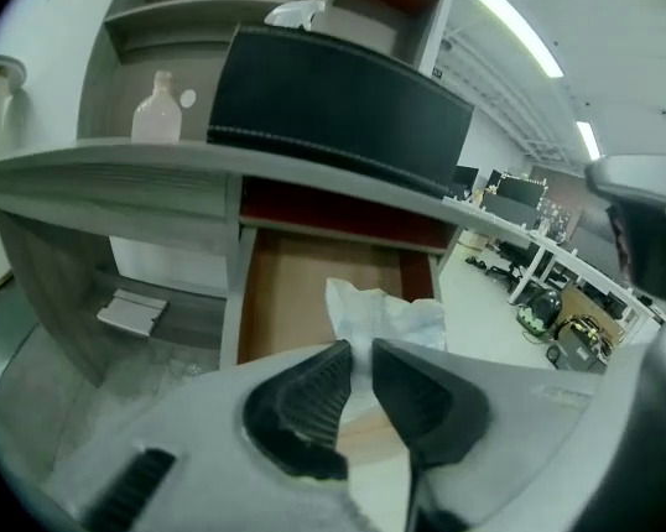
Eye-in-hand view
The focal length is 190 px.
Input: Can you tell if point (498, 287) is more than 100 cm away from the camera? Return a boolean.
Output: True
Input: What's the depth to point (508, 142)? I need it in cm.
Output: Looks like 249 cm.
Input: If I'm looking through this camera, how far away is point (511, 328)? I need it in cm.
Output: Its depth is about 116 cm.
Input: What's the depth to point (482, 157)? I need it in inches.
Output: It's about 106 in away.
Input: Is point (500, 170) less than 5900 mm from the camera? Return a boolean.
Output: True
